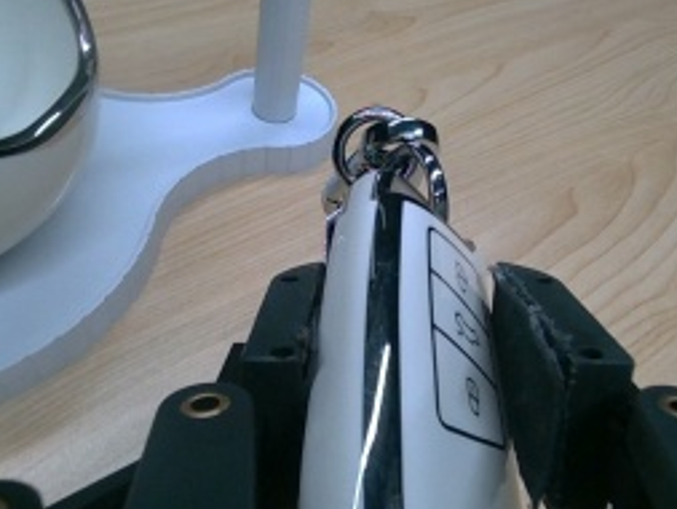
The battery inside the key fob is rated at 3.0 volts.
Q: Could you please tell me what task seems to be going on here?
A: The gripper appears to be picking up or moving a car key fob.
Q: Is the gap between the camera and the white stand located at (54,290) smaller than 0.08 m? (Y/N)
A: N
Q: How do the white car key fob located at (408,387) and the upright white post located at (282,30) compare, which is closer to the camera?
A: Should be the white car key fob.
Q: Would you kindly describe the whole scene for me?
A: A black gripper has its two jaws on either side of a white car key fob with chrome trim and metal rings at its end. To the left are a white, curvy-edged base with an upright post and part of a white, rounded container with a shiny silver rim. Everything is set over a light wood-grain surface.
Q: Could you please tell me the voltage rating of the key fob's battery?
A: 3.0 volts
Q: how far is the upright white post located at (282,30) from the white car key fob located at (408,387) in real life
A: It's about 0.193 m.
